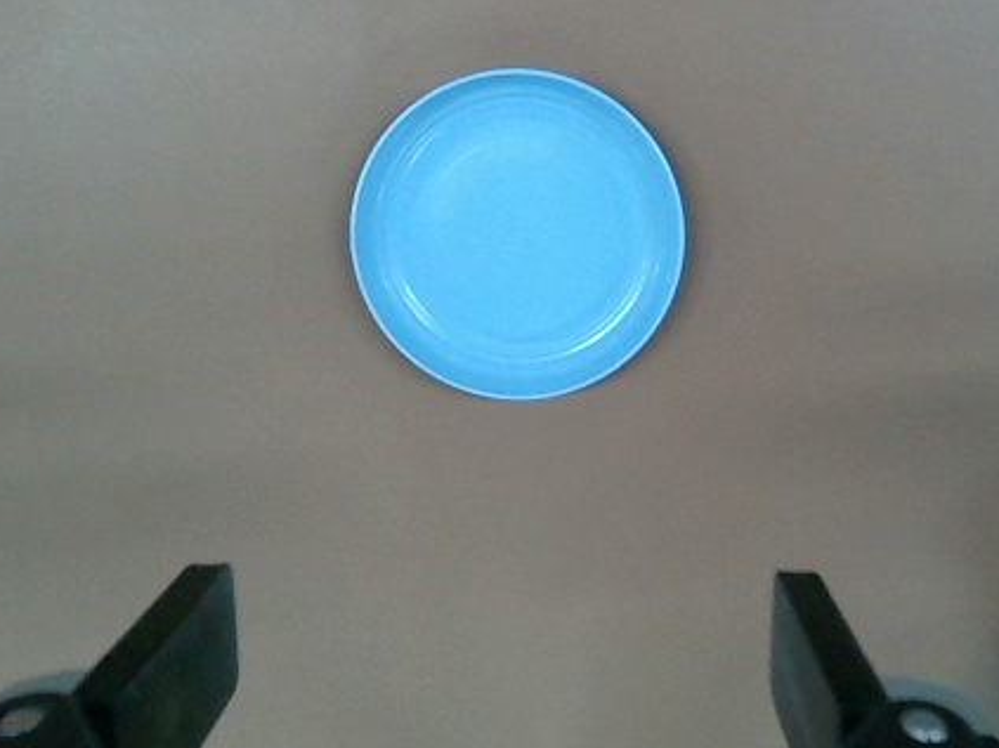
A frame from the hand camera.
Q1. Give your best guess for how wide the sky blue plate is. Tell me briefly.
A1. Close to 8.0 inches.

Q2. Estimate depth: the sky blue plate. Tell me briefly.
A2. The camera is 22.2 inches from the sky blue plate.

